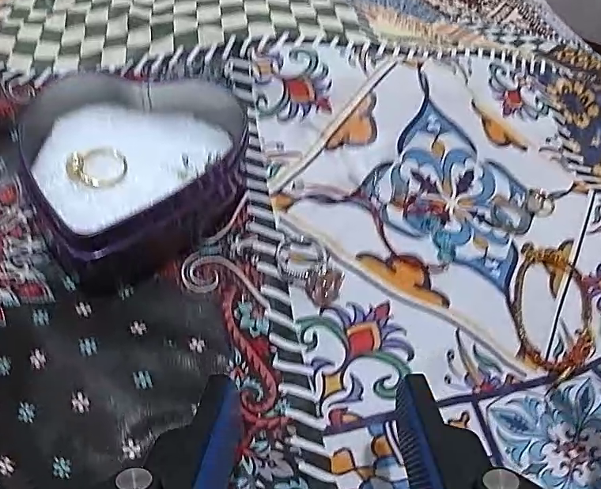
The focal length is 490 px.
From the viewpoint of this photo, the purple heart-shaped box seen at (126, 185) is 7.2 inches away.
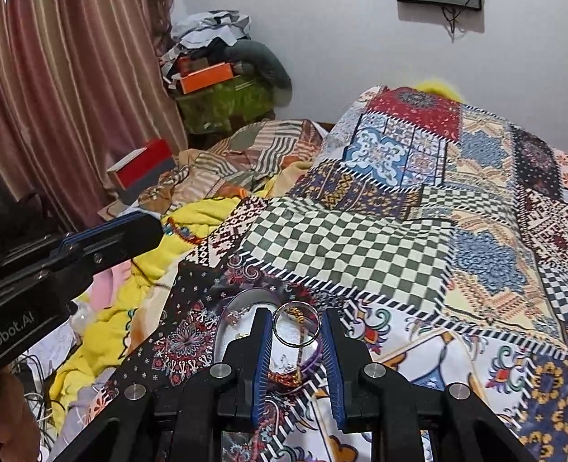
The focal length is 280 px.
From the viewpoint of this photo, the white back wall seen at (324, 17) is 45.9 inches away.
